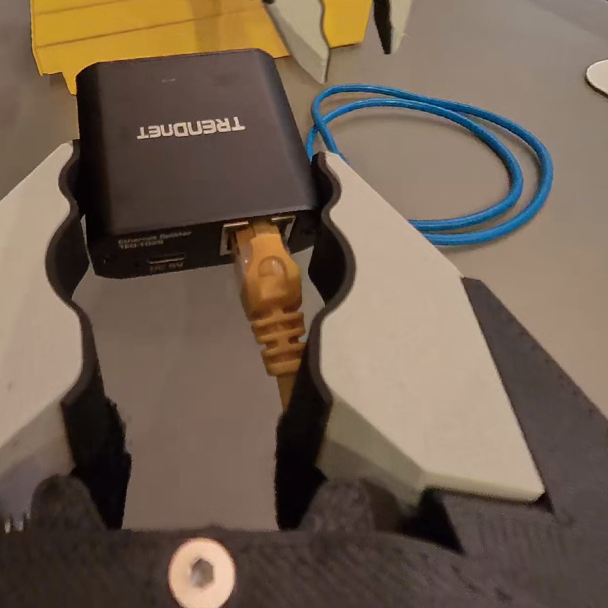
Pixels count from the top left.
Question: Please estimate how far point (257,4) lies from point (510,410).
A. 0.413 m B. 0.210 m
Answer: A. 0.413 m

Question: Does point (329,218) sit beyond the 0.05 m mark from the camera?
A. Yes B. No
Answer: A. Yes

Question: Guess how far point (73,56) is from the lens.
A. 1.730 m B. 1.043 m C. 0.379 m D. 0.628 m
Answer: C. 0.379 m

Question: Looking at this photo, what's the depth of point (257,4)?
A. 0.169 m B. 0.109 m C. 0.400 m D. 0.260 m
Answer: C. 0.400 m

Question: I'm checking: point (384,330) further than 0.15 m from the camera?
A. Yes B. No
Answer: B. No

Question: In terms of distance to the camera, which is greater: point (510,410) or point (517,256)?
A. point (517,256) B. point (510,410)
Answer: A. point (517,256)

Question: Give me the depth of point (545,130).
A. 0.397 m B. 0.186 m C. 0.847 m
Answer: A. 0.397 m

